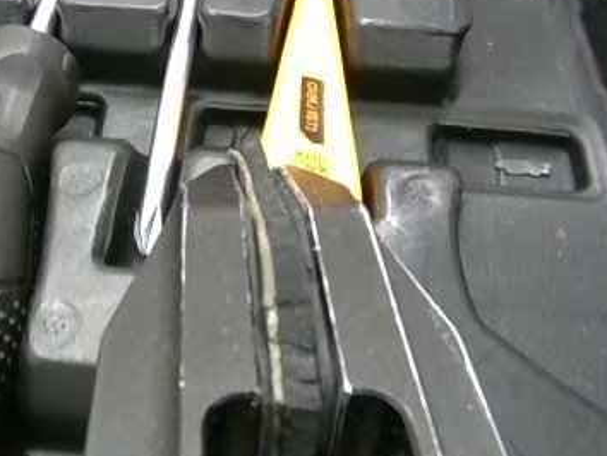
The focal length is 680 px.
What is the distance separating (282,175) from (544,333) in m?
0.048

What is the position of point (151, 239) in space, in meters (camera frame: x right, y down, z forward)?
(-0.024, 0.002, 0.104)

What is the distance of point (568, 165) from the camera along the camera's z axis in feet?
0.419

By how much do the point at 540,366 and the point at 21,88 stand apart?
0.299 ft

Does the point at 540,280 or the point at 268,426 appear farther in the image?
the point at 540,280

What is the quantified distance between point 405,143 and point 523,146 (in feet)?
0.076

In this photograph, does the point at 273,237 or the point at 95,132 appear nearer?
the point at 273,237

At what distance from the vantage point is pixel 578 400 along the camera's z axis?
0.308 ft

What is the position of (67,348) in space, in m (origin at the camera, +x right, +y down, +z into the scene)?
(-0.031, 0.016, 0.086)

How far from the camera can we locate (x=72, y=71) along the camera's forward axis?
11.6 centimetres

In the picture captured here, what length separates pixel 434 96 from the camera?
0.129 m

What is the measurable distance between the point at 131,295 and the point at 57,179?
4.4 cm

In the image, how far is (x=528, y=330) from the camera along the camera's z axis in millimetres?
105

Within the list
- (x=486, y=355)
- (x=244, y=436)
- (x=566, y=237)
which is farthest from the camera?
(x=566, y=237)

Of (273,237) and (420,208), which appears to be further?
(420,208)

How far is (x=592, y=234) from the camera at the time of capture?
0.379 feet

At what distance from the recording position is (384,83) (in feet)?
0.416

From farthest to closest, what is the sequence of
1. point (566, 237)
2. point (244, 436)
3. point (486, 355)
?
1. point (566, 237)
2. point (486, 355)
3. point (244, 436)

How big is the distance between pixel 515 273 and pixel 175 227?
0.060m

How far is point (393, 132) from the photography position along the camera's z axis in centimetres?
12.6

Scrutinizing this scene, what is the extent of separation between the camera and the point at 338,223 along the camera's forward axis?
0.242 ft

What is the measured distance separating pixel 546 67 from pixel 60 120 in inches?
3.68

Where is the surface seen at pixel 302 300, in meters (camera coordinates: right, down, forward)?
(0.000, 0.007, 0.065)
